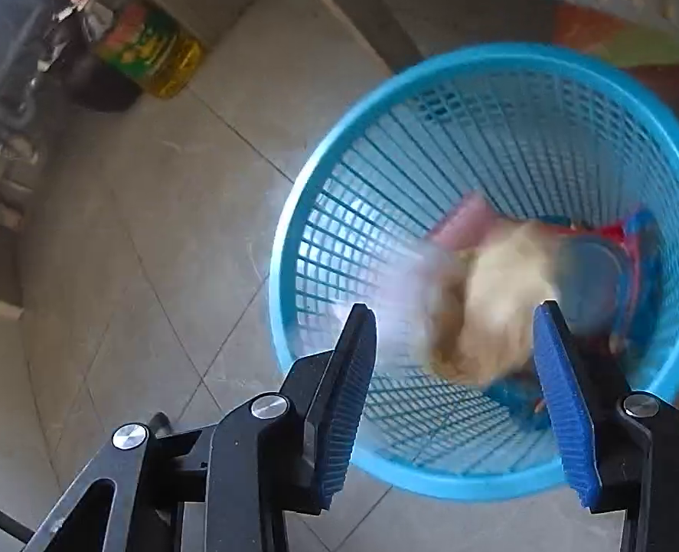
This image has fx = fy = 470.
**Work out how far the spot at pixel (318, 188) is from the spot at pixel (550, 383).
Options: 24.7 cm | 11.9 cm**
24.7 cm

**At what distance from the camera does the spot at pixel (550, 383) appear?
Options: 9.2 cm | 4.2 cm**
9.2 cm

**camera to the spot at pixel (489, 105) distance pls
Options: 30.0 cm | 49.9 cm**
30.0 cm

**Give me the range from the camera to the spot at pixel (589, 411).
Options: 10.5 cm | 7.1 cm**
7.1 cm

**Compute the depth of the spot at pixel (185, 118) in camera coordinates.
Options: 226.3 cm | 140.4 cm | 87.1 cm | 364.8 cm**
87.1 cm

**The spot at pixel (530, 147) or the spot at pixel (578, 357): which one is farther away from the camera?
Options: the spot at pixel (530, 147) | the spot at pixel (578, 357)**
the spot at pixel (530, 147)

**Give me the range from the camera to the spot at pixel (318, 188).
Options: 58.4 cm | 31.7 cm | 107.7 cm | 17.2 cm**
31.7 cm

